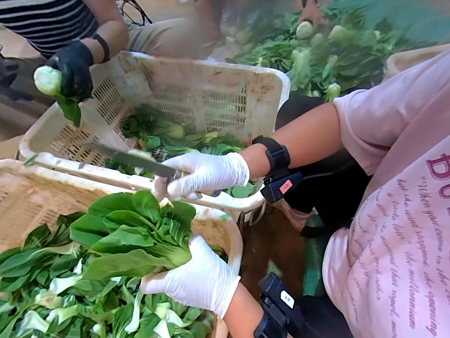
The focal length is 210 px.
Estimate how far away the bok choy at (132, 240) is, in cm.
26.6
